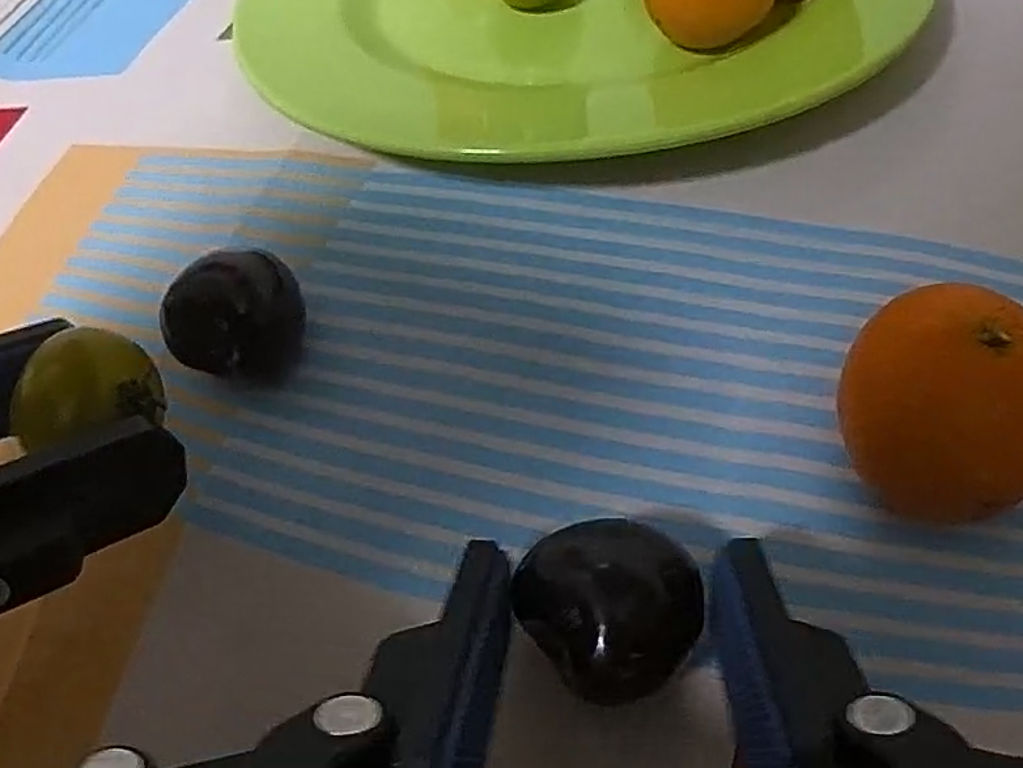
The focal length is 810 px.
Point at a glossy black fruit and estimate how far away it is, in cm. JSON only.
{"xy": [610, 601], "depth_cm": 10.8}
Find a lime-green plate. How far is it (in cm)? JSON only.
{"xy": [370, 28], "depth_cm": 22.4}
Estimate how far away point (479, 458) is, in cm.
14.7
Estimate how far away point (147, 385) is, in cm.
11.0
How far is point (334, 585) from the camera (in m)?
0.134
